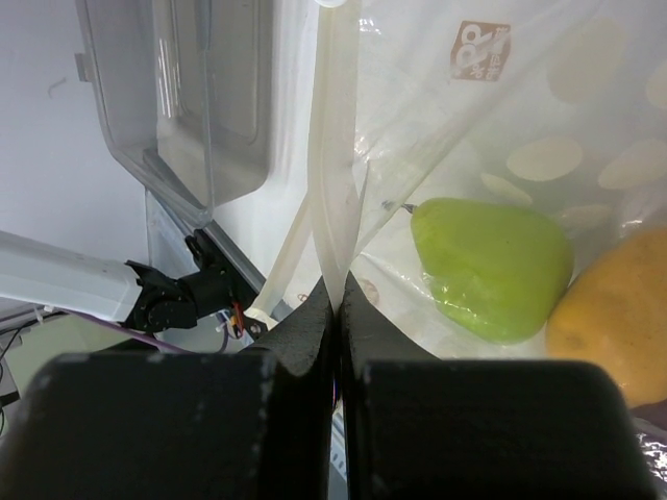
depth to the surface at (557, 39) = 211 mm.
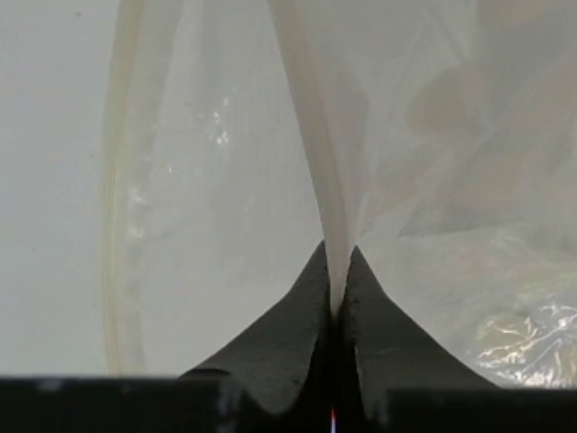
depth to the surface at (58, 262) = 392 mm.
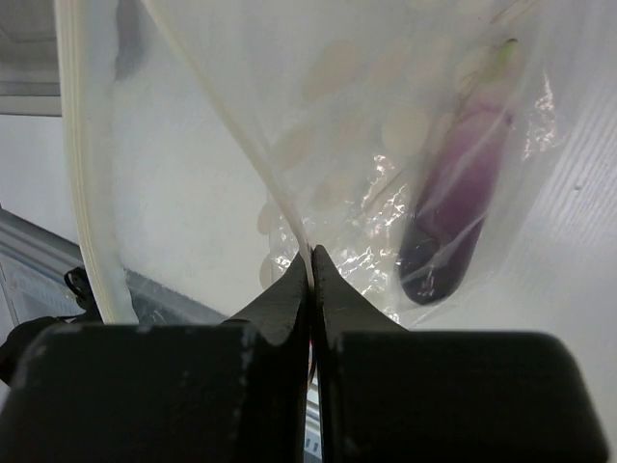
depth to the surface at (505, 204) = 269 mm.
